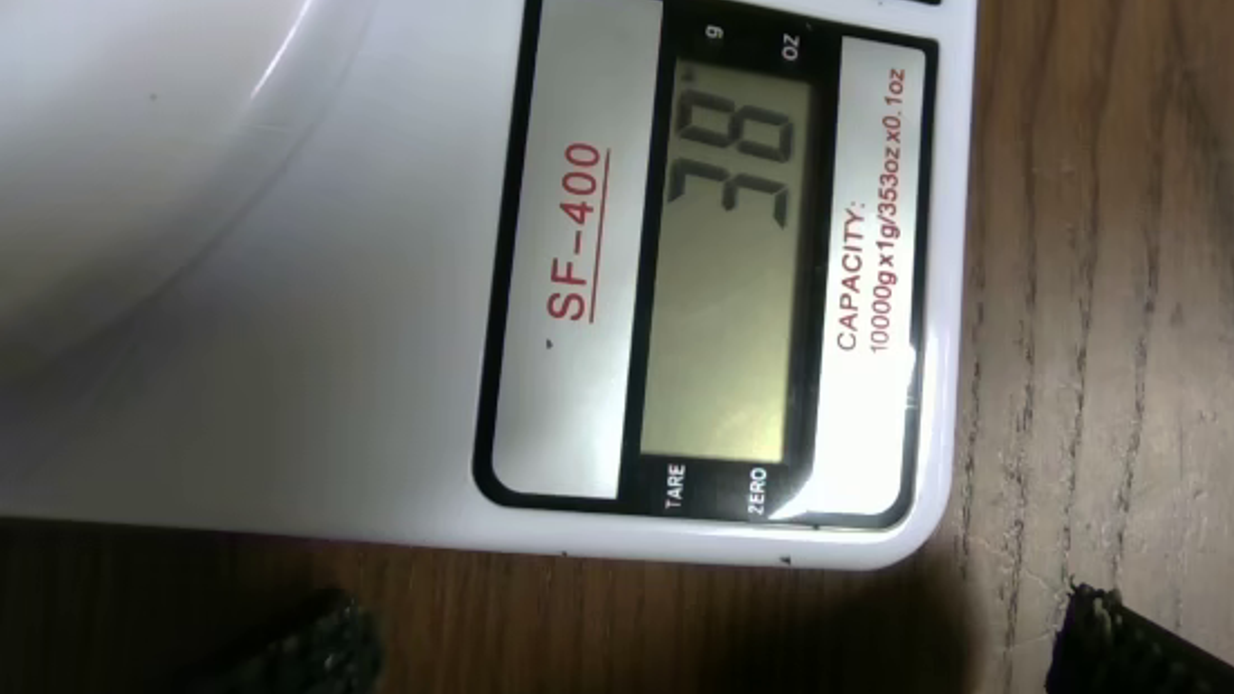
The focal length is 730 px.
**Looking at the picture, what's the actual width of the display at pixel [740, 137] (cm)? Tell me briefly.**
Close to 1.9cm.

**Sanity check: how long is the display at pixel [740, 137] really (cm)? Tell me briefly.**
Maybe 5.2cm.

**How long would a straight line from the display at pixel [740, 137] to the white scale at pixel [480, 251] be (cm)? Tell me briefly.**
Around 3.7cm.

